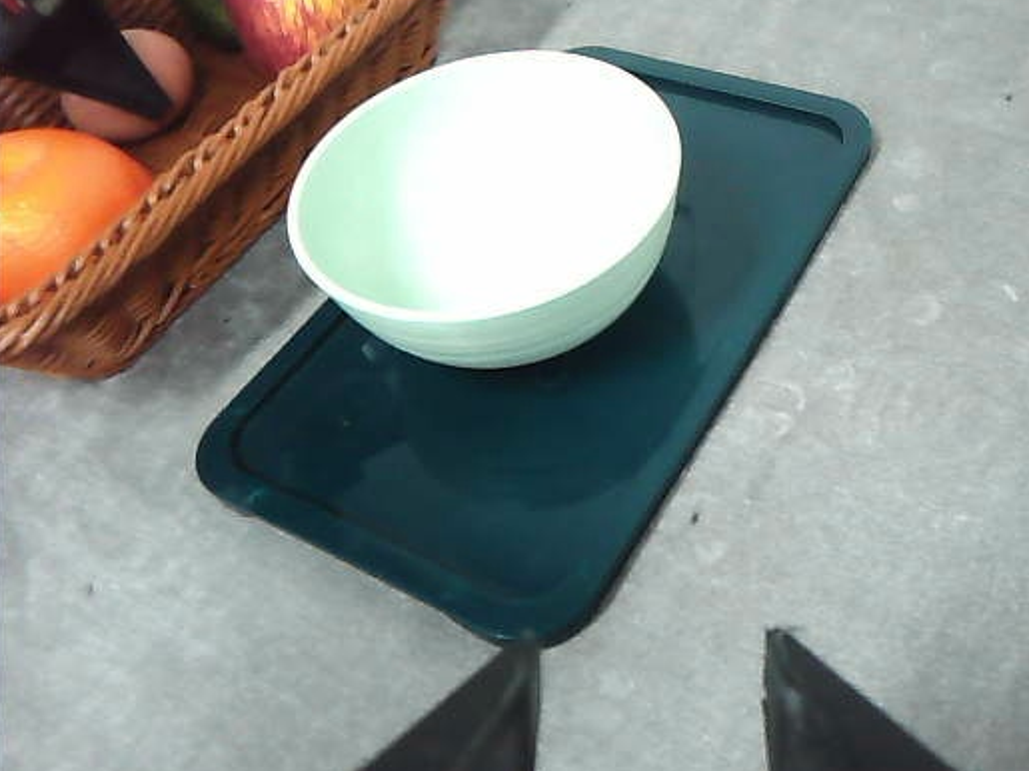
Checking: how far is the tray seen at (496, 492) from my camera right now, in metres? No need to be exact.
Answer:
Looks like 0.30 metres.
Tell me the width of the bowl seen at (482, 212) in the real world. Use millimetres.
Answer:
129 millimetres
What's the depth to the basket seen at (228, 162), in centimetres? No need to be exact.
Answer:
Depth: 33 centimetres.
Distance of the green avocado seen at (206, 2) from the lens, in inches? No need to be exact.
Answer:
The camera is 17 inches from the green avocado seen at (206, 2).
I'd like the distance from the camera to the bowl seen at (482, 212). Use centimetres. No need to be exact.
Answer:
Around 36 centimetres.
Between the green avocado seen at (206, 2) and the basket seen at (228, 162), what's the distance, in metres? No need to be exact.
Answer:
Somewhere around 0.14 metres.
